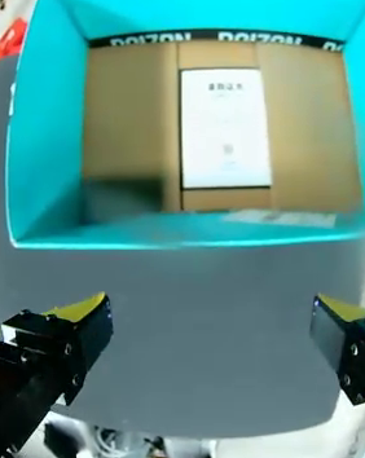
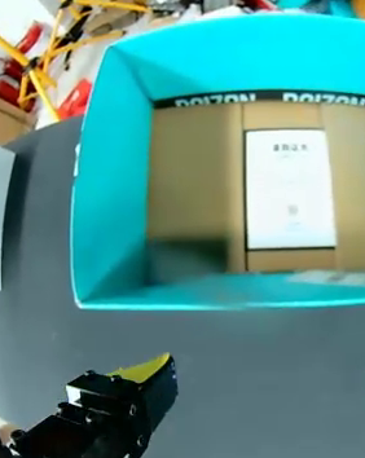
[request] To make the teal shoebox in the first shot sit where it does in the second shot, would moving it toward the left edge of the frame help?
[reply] No
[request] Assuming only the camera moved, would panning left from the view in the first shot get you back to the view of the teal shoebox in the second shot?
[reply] Yes
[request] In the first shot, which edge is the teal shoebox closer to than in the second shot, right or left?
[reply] Left
